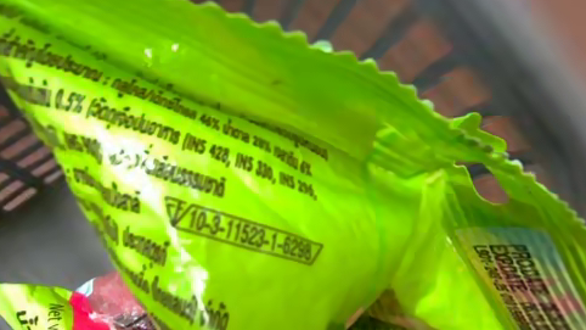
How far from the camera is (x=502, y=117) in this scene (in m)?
0.236

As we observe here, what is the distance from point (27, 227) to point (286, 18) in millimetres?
276

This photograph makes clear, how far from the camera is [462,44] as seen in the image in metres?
0.225

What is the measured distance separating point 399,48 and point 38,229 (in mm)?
323

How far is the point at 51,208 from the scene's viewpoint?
0.341 m

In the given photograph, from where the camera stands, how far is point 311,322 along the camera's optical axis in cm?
6.2

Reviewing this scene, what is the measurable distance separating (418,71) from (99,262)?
30.1 cm

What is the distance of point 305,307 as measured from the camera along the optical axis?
61mm

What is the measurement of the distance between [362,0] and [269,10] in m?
0.087

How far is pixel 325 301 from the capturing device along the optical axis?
0.062 metres

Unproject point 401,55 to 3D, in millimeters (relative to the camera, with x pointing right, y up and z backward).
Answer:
(70, 70, -254)

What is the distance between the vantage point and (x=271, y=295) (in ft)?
0.195

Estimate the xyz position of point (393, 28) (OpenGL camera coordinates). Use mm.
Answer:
(63, 85, -248)

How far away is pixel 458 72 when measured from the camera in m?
0.236

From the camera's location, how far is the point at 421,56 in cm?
24.5

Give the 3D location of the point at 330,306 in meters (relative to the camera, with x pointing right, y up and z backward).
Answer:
(0.006, -0.023, -0.063)
